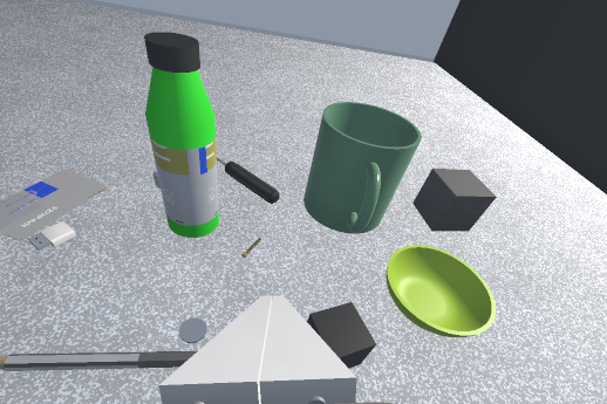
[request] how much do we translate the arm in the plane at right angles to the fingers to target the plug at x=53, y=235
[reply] Left 174 millimeters and up 22 millimeters.
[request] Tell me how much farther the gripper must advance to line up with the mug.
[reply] Approximately 96 millimeters.
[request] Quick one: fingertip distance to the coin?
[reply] Approximately 68 millimeters.
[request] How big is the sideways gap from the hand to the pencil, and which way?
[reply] Left 107 millimeters.
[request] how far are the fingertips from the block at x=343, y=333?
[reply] Approximately 50 millimeters.
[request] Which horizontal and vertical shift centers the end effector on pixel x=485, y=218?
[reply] Right 251 millimeters and up 8 millimeters.
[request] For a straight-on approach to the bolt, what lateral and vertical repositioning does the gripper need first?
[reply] Left 27 millimeters and up 1 millimeter.
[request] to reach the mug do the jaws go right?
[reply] Yes.
